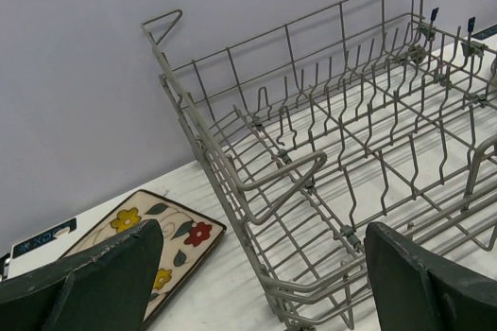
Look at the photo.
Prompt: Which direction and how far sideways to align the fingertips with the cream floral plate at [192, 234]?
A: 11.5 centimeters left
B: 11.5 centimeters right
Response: A: 11.5 centimeters left

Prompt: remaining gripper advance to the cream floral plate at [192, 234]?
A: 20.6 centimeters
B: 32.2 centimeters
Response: A: 20.6 centimeters

